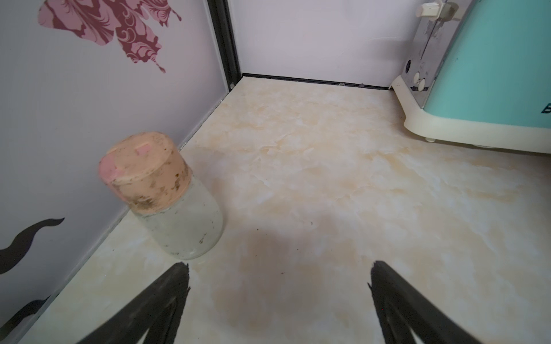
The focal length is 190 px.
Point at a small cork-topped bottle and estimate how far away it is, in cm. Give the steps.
Pixel: (167, 193)
Edges: (122, 140), (205, 252)
Size in the image = √((205 - 122)² + (252 - 140)²) = 139 px
Physical size ≈ 11.2 cm
Distance = focal length × physical size / size in the image = 190 × 11.2 / 139 = 15.3 cm
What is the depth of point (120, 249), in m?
0.190
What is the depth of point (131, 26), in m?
0.257
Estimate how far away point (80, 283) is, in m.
0.173
